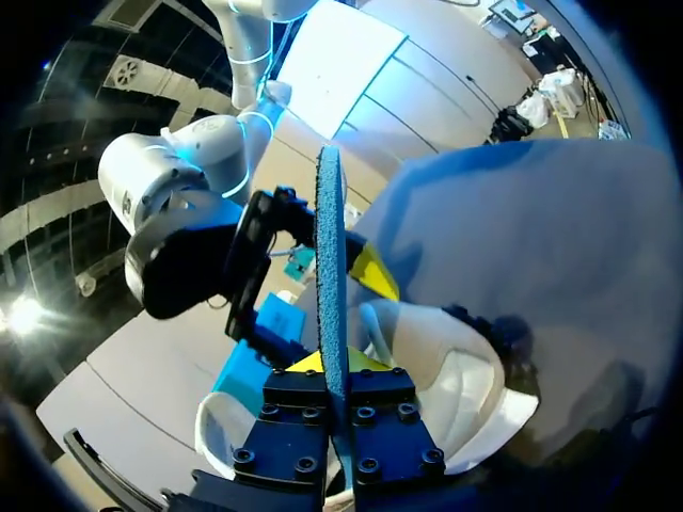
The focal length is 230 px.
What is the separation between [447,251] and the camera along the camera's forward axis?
0.274 m

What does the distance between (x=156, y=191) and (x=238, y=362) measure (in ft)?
1.283

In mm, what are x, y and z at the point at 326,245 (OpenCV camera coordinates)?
(-4, -5, 73)

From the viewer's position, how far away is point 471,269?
21.6 centimetres

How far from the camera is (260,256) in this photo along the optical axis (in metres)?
0.149

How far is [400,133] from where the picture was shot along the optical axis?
1736mm

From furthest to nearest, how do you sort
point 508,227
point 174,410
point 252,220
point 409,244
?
point 174,410 > point 409,244 > point 508,227 > point 252,220

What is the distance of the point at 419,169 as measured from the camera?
604 millimetres

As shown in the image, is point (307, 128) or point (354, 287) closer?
point (354, 287)

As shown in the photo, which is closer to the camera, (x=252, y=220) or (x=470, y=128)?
(x=252, y=220)

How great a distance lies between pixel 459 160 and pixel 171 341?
2456 mm

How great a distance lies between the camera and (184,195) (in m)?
0.133

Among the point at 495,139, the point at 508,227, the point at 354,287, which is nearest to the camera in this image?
the point at 508,227

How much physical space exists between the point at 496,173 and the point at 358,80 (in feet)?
4.626

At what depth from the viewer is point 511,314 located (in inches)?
5.50

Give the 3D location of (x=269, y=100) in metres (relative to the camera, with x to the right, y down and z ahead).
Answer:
(-0.174, -0.399, 0.437)

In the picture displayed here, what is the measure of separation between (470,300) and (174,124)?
5.267 metres

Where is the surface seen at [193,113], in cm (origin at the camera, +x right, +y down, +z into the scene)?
(-289.9, -293.8, 305.1)

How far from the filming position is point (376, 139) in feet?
5.876

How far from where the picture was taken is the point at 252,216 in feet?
0.435

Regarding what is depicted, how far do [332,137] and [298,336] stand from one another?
153.6 centimetres

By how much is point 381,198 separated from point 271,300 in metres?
0.521

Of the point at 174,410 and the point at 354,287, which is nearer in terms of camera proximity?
the point at 354,287
